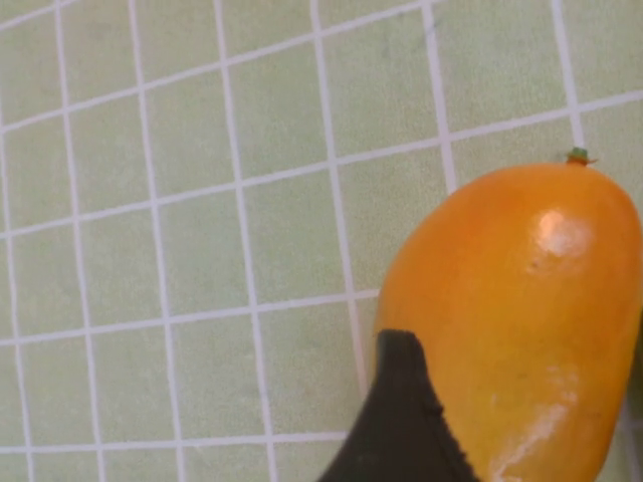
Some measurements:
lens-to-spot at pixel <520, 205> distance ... 126 mm
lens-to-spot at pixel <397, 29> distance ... 221 mm
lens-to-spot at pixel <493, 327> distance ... 120 mm
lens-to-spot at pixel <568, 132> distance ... 196 mm
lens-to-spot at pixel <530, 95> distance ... 200 mm
